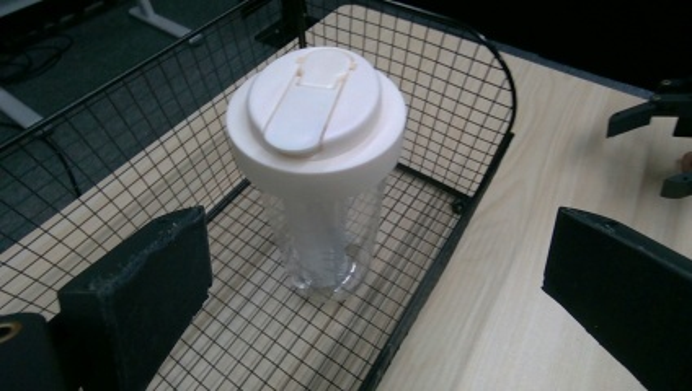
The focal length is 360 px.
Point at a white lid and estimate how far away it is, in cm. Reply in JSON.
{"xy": [315, 114], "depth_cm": 14.8}
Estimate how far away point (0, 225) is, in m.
1.093
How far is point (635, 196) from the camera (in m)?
0.356
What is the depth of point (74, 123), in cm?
135.8
